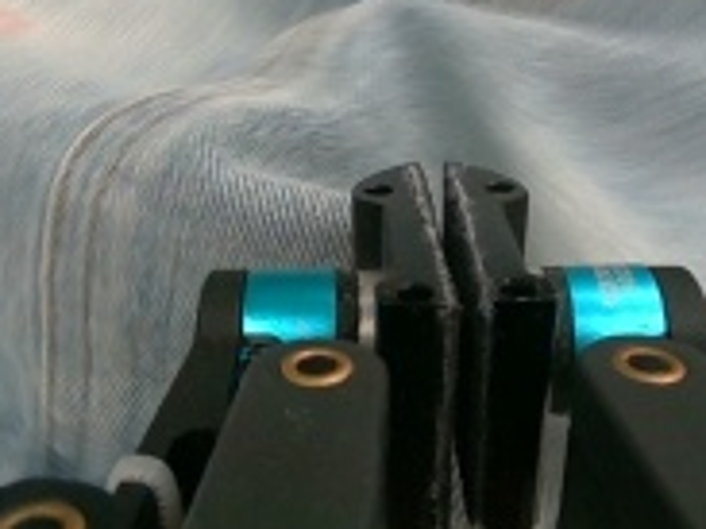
- nearer the camera, pixel <140, 129> or pixel <241, 330>: pixel <241, 330>
- pixel <538, 106> camera range: 16.8 centimetres
- pixel <55, 256> depth from viewpoint: 15.1 centimetres
